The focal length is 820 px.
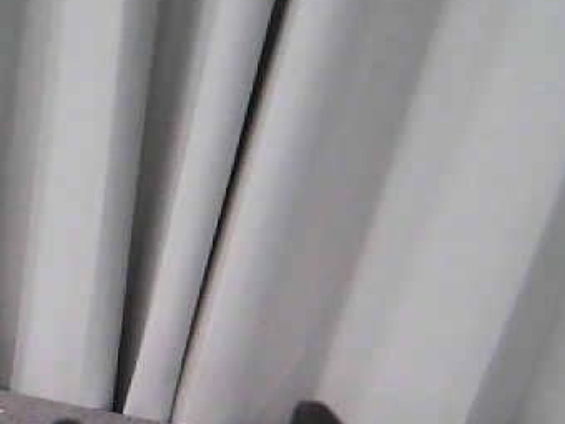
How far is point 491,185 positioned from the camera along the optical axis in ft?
2.057

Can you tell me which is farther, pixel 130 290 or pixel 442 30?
pixel 130 290

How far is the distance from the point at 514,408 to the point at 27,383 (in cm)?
42.0

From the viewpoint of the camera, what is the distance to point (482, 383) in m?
0.672

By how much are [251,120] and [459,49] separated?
0.156 m

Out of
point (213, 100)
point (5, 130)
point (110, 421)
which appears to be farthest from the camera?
point (110, 421)

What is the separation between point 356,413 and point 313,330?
89 millimetres

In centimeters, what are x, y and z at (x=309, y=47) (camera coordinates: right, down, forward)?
(1.8, -11.3, 57.8)

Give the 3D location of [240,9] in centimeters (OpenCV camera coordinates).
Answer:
(-2.9, -13.8, 56.5)

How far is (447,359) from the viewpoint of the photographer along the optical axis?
67.4 centimetres

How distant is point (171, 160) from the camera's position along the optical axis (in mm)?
622

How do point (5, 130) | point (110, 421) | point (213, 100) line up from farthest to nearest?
point (110, 421) → point (5, 130) → point (213, 100)

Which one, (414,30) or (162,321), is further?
(162,321)

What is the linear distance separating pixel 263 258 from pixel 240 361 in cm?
9.7

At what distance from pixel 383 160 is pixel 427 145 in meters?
0.035

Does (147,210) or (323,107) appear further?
(147,210)

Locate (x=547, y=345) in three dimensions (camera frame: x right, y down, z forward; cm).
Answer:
(21.4, 10.9, 70.1)

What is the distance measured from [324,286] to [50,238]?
22.9cm

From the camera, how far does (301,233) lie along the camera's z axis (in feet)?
2.115

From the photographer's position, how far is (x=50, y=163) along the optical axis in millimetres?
621

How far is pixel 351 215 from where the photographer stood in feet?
2.180

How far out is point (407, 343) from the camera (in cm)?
68.6

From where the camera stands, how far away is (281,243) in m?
0.638
